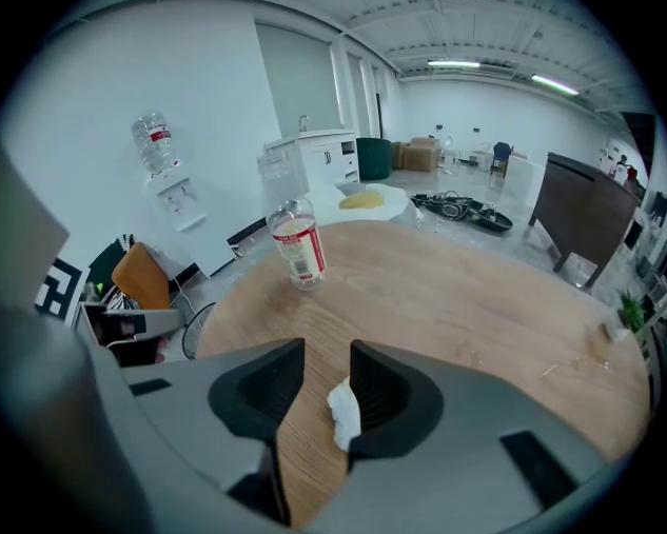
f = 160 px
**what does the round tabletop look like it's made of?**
It looks like light wood or a wood-grain laminate.

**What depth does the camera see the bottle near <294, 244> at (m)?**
0.193 m

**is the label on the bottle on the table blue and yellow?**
no, it's red and white

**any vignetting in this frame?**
Yes, the corners go black, like a fisheye lens.

